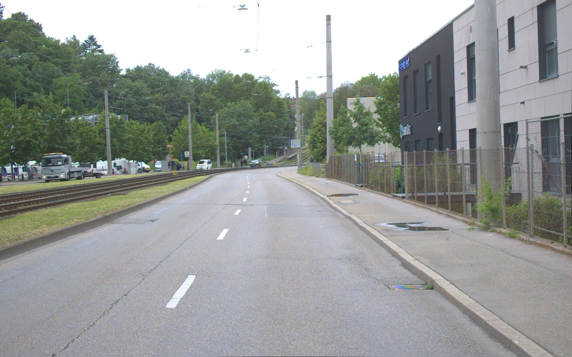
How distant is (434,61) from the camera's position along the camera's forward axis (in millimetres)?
52572

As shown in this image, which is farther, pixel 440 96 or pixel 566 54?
pixel 440 96

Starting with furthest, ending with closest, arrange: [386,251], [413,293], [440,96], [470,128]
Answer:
[440,96] > [470,128] > [386,251] > [413,293]

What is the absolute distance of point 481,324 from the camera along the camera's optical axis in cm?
989

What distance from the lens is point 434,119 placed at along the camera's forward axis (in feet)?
174

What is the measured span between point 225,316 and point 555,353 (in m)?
3.44

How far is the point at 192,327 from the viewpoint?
9.61 m

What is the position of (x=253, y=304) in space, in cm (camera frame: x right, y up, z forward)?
(-33, -138, 1097)

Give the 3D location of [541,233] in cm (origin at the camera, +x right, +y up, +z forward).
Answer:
(431, -97, 1708)

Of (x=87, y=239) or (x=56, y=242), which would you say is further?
(x=87, y=239)

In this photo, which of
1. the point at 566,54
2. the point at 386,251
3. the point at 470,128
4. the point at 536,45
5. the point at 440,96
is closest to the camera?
the point at 386,251

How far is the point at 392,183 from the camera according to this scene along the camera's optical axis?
4295 centimetres

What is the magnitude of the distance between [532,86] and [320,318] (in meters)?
24.7

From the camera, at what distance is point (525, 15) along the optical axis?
33.7 meters

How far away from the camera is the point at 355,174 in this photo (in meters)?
56.1

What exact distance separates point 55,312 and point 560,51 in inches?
943

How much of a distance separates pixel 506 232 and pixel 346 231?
3880 mm

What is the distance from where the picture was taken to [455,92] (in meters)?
46.9

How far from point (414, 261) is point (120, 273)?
445 centimetres

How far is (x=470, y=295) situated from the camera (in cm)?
1137

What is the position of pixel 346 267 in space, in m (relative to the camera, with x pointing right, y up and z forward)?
(0.92, -1.35, 14.97)

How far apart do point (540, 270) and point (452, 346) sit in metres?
5.13

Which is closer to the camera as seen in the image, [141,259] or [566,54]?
[141,259]
